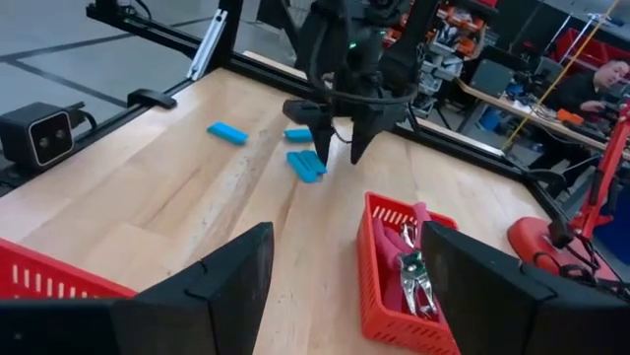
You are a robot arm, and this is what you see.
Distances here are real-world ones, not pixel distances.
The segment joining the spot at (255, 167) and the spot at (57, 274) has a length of 0.260 metres.
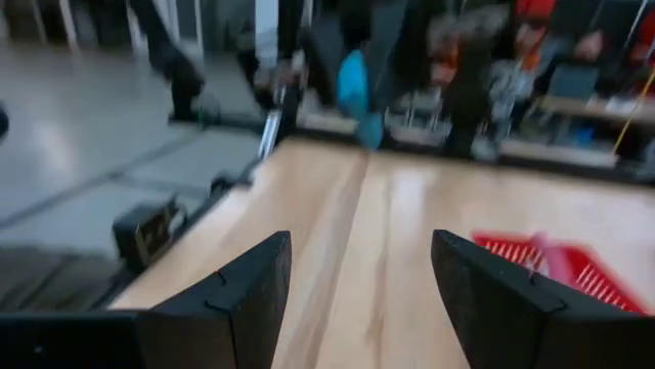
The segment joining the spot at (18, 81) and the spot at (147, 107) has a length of 1.944 metres.
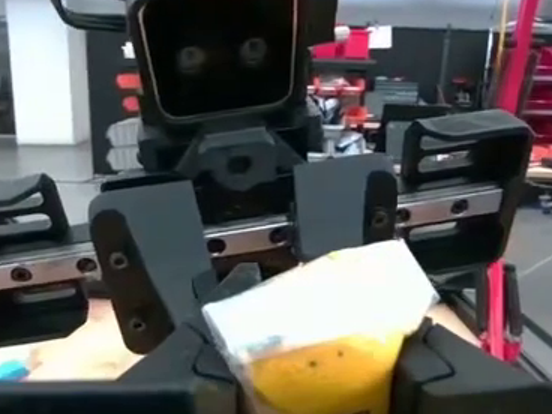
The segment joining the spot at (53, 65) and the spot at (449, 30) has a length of 3.796 metres.
